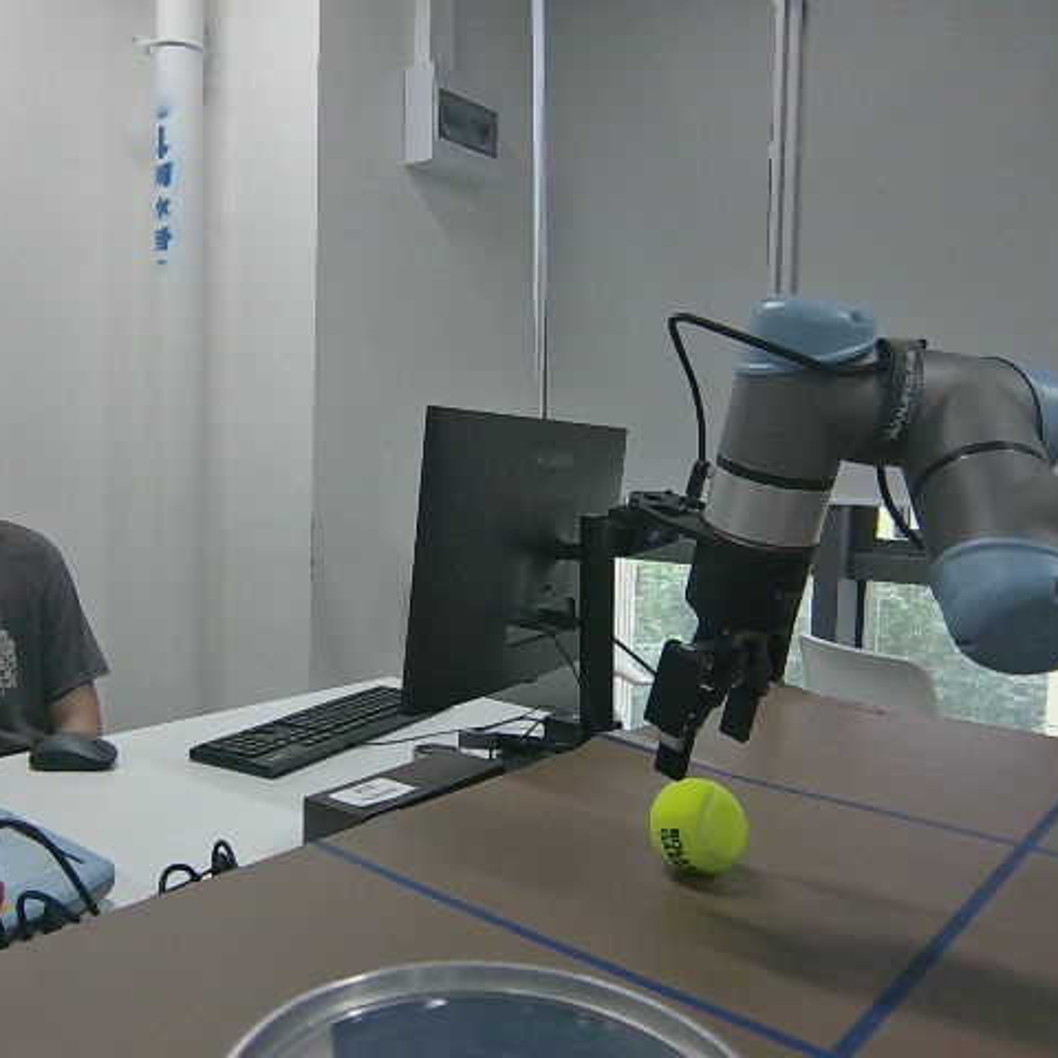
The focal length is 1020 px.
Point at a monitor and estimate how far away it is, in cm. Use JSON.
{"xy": [510, 483], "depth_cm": 114.4}
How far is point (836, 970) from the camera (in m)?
0.603
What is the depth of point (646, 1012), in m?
0.551
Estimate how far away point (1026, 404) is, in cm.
60.8
